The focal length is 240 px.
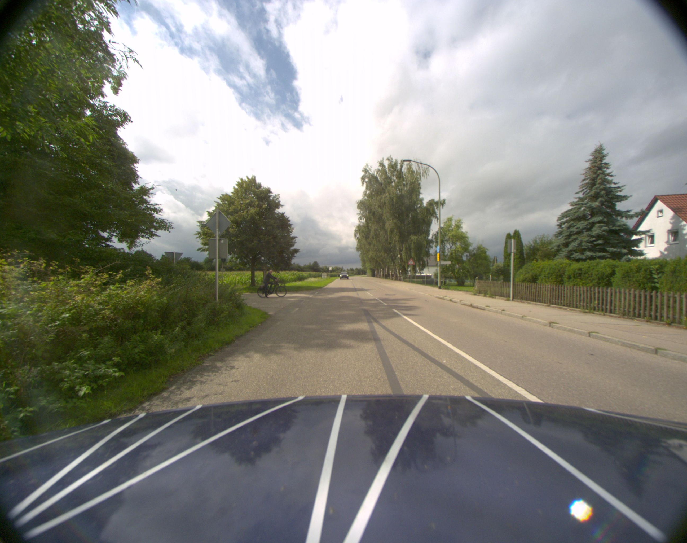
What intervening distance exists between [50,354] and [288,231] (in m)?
21.3

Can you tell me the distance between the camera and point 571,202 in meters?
22.0

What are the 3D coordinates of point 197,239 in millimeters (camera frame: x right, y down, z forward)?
(-13410, -3140, 21879)

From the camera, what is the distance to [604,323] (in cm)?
691

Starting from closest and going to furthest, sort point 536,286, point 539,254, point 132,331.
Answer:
point 132,331, point 536,286, point 539,254

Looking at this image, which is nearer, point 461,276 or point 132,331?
point 132,331

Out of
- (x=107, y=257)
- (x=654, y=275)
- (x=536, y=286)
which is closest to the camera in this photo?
(x=107, y=257)

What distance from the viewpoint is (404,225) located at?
3501cm

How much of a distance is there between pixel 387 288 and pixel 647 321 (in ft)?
55.8

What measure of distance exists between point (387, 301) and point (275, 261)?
44.5ft

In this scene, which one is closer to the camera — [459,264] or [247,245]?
[247,245]

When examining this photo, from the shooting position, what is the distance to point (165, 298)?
4571mm

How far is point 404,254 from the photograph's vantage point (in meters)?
31.5

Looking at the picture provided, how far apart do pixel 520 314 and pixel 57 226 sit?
51.1 feet

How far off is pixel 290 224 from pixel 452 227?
2022 centimetres

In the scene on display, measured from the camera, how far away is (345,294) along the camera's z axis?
18.6 metres

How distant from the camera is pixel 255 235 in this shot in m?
20.5

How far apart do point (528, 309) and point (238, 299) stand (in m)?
11.0

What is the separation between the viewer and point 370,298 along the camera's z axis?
15210 millimetres

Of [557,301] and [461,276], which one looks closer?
[557,301]

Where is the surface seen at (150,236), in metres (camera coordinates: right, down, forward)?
(-7.70, -1.48, 9.58)

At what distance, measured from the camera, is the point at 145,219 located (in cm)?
961

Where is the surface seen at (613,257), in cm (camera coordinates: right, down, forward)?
(2187, -132, 1960)
